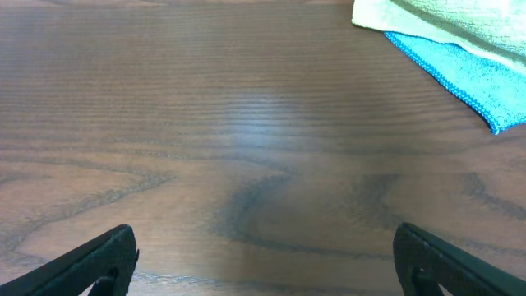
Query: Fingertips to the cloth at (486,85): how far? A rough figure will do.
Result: 9 in.
